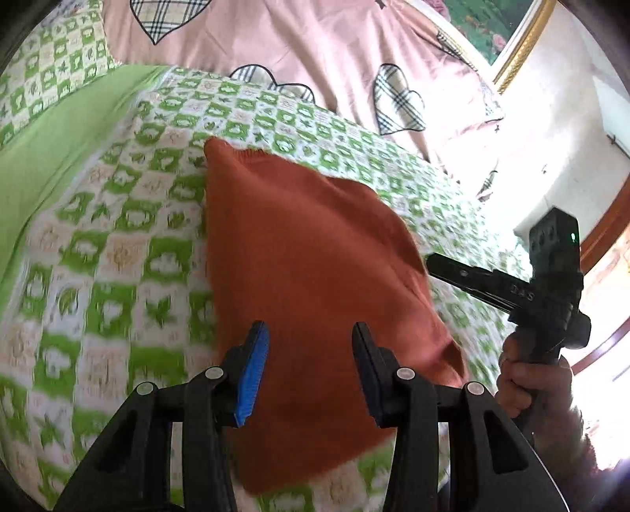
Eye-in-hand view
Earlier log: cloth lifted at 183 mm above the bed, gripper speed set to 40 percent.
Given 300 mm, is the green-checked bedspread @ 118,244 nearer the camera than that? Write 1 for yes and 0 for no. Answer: 1
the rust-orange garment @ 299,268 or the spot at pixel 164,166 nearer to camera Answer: The rust-orange garment @ 299,268
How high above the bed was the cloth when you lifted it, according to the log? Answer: The log says the cloth was lifted at 183 mm above the bed.
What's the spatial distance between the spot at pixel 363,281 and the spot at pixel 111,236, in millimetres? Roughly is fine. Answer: 224 mm
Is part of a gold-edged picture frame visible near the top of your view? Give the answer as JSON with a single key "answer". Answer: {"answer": "yes"}
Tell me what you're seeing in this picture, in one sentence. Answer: A rust-orange piece of cloth lies on a green-and-white checked bedspread, with black gripper jaws in front of it and a hand holding a black gripper device on the right.
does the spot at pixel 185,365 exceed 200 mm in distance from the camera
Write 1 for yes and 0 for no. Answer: 0
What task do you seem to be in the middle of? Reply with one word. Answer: Folding
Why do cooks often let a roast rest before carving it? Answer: Resting helps the meat hold on to more of its juices when it is cut.
